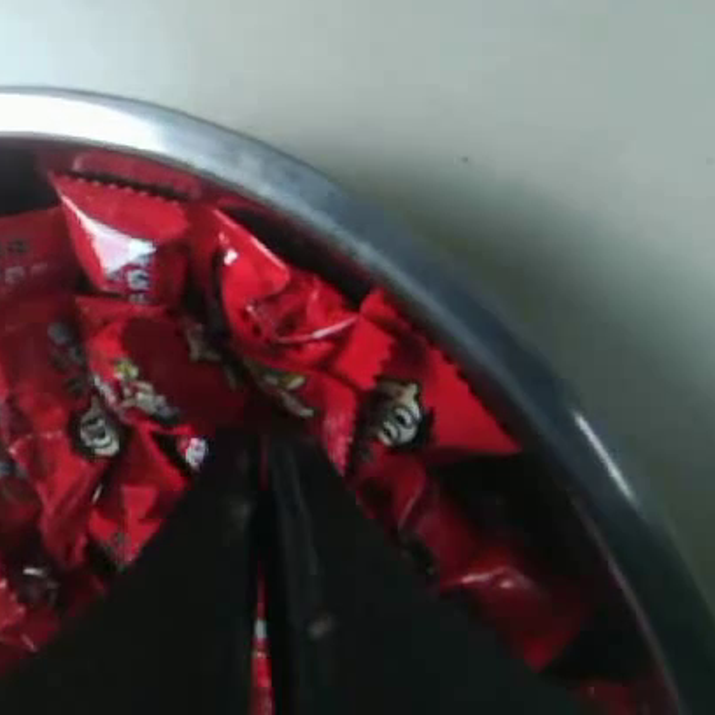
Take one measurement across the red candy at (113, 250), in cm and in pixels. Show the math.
Real span ≈ 1.9 cm
Edges: (105, 293), (126, 189)
Span in pixels = √((126 − 105)² + (293 − 189)²) = 106 px
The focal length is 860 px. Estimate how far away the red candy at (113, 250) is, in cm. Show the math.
Depth = focal length × real span / span in pixels = 860 × 1.9 / 106 = 15.4 cm
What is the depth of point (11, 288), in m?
0.153
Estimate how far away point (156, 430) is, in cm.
14.0
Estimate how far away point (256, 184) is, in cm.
12.3
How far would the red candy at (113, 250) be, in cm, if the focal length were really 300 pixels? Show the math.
Depth = focal length × real span / span in pixels = 300 × 1.9 / 106 = 5.4 cm
